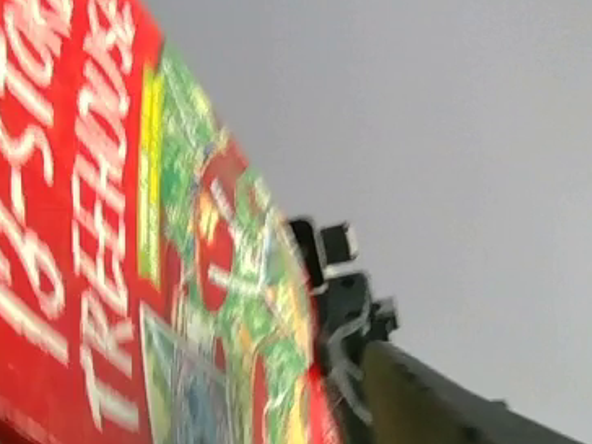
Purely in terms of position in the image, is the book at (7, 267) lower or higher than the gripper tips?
higher
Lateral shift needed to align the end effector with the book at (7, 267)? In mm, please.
left by 23
